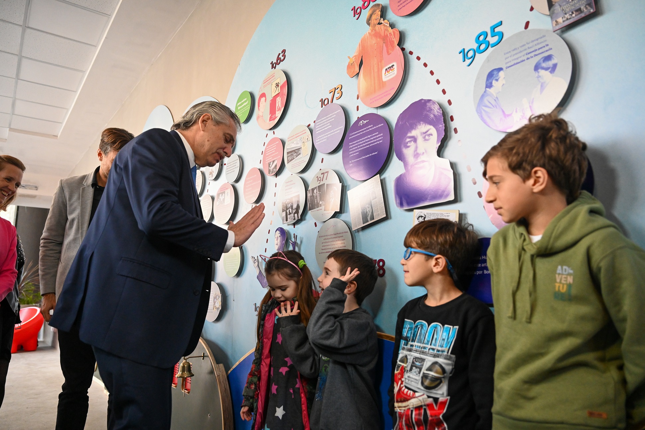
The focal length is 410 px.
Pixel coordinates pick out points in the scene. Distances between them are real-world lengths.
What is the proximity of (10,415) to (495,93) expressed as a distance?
331 centimetres

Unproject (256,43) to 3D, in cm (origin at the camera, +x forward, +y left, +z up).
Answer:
(226, 37, 95)

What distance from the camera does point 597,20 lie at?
870 millimetres

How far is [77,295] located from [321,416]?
79 cm

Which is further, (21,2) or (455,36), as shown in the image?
(21,2)

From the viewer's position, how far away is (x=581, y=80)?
0.88m

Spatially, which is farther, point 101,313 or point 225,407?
point 225,407

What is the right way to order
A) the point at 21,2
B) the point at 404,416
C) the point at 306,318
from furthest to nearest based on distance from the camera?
the point at 21,2
the point at 306,318
the point at 404,416

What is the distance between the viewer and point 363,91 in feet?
4.80

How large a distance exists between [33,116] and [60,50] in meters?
1.90

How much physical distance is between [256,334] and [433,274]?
994mm

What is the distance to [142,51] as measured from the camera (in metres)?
3.76

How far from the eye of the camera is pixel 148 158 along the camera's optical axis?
3.93 feet

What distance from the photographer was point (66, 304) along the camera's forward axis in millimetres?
1193

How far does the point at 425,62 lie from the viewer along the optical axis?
49.4 inches

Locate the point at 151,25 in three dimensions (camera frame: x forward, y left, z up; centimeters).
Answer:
(338, 142, 157)

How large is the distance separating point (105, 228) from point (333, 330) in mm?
739

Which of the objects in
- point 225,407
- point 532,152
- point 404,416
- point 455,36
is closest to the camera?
point 532,152

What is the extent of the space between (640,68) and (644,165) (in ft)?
0.64

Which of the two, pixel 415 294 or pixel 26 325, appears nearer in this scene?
pixel 415 294

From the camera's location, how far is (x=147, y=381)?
113 cm

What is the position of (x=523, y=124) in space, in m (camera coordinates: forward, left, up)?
(0.96, -0.47, 0.21)

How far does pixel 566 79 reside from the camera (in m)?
0.90
